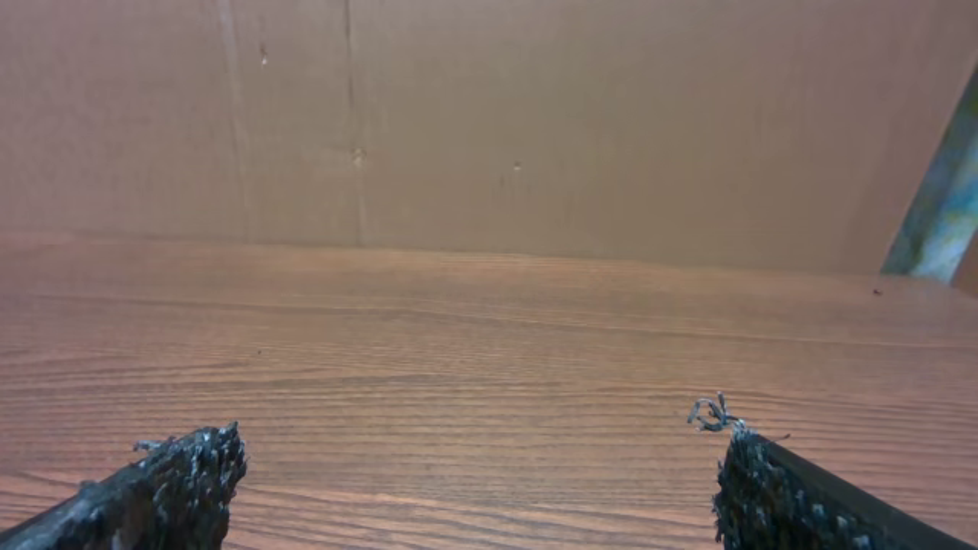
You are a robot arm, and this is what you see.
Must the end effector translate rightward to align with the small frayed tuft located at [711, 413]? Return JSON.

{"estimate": true}

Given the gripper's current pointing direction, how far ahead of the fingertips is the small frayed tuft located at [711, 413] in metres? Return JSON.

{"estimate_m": 0.227}

